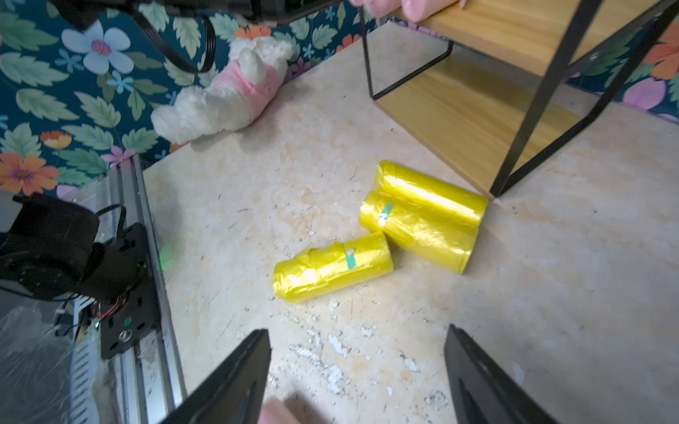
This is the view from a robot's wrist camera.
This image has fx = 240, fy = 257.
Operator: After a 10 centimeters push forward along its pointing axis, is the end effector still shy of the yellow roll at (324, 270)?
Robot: yes
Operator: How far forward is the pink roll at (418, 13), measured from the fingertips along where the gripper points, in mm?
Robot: 246 millimeters
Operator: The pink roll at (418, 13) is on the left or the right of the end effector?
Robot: right
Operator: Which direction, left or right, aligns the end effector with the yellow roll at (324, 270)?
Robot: left
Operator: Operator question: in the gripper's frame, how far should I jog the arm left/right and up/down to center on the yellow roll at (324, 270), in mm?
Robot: left by 32 millimeters, then down by 92 millimeters
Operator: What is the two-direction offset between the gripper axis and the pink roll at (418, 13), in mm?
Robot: right by 68 millimeters, then up by 146 millimeters
